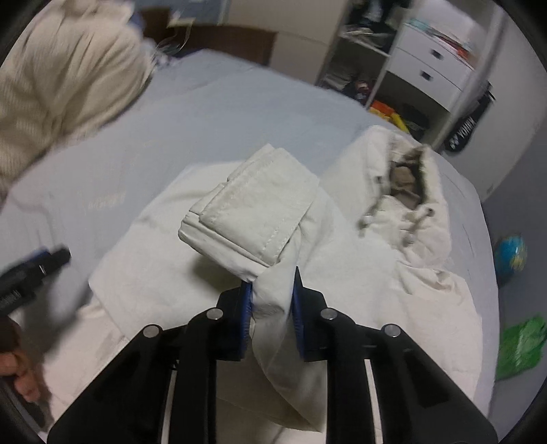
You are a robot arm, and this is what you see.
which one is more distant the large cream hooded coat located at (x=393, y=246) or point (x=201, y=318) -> The large cream hooded coat located at (x=393, y=246)
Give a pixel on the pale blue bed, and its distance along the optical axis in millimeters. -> (x=212, y=112), 448 millimeters
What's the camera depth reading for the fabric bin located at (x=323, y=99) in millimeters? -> I can't answer that: there isn't a fabric bin in the photo.
